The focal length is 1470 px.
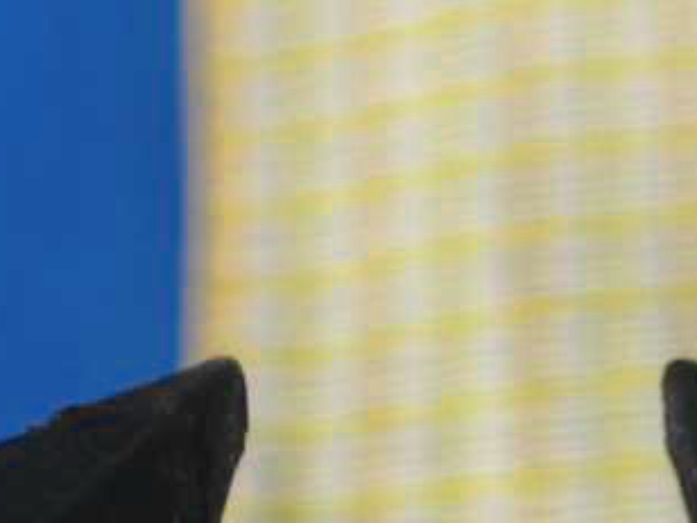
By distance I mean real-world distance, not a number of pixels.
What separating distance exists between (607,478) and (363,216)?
61mm

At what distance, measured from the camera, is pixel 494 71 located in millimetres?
250

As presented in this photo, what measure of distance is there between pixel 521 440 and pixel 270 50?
0.083 metres

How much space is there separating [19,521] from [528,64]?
6.54 inches

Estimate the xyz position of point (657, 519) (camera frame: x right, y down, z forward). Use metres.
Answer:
(0.048, 0.040, 0.224)

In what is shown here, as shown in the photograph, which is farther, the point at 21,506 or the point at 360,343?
the point at 360,343

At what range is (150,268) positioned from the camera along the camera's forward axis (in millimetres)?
261

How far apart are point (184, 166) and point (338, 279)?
0.119 feet

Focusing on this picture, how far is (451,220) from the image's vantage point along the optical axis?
0.808 feet

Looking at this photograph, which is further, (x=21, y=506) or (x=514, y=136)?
(x=514, y=136)

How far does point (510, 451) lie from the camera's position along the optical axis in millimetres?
234

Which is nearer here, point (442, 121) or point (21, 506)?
point (21, 506)

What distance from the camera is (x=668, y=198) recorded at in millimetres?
236

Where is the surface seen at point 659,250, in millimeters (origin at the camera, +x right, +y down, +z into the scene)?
(50, -2, 234)

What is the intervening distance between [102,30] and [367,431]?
3.57 inches

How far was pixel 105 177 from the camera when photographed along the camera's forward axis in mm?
268

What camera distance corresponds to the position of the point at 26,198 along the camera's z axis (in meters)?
0.272

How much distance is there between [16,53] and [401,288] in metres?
0.088

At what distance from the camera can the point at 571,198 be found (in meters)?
0.241

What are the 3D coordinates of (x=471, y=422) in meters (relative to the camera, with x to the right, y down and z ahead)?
(0.020, 0.026, 0.237)

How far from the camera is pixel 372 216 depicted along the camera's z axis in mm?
251
